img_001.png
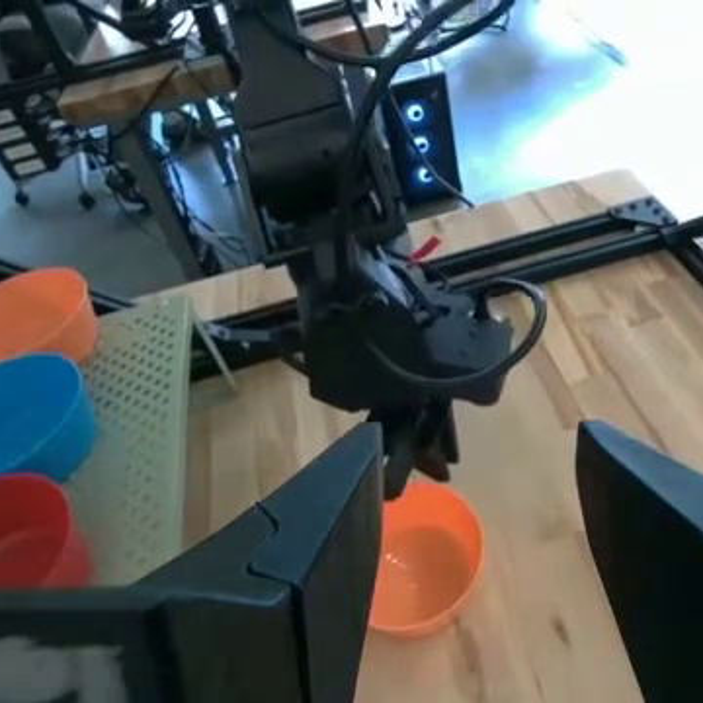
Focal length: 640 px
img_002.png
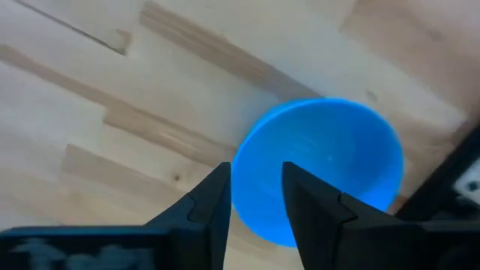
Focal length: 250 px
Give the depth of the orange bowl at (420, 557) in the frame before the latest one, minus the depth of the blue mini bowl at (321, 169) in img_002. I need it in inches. 12.1 inches
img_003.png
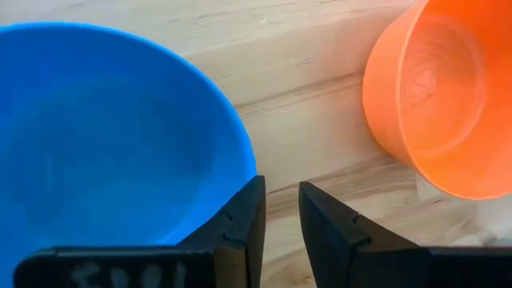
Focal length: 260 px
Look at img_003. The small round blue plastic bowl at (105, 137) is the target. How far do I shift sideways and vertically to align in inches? 3.5 inches left; 0.6 inches up
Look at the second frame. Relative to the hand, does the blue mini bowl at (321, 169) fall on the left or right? Right
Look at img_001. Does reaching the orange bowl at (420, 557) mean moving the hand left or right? Left
